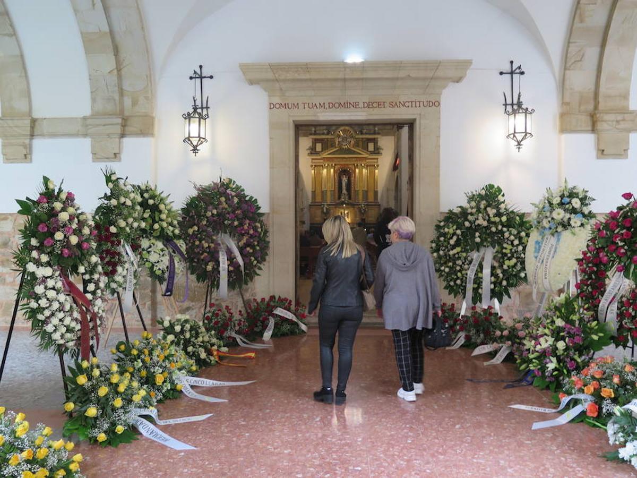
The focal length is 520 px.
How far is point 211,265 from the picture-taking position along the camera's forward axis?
6625 mm

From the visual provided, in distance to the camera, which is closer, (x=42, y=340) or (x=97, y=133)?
(x=42, y=340)

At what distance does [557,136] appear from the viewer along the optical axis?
7664 mm

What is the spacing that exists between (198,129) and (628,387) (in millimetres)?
6172

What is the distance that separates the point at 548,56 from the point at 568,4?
71 cm

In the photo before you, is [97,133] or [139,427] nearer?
[139,427]

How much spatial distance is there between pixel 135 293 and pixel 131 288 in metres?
0.91

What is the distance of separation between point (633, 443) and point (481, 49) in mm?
6119

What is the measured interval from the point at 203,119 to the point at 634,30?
6287 millimetres

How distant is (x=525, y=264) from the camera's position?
20.3 feet

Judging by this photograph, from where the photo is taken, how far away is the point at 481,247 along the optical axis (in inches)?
256

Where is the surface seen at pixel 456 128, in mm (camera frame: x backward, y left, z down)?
(-7746, -2070, -1663)

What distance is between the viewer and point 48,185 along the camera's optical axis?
4016 millimetres

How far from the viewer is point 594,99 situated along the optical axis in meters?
7.57

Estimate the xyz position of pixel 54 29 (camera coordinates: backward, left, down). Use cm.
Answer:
(-782, 400, -318)

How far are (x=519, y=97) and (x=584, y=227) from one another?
3.10 m

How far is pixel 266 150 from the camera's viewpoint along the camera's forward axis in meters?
7.88

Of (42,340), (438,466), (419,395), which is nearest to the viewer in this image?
(438,466)

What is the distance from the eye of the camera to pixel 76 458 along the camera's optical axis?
281 centimetres

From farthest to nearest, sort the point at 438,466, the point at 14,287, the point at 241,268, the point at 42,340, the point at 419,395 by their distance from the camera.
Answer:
the point at 14,287 > the point at 241,268 > the point at 419,395 > the point at 42,340 > the point at 438,466

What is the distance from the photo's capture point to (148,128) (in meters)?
7.74

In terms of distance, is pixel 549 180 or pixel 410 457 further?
pixel 549 180

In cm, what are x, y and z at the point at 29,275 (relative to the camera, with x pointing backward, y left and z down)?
(-384, 215, 27)
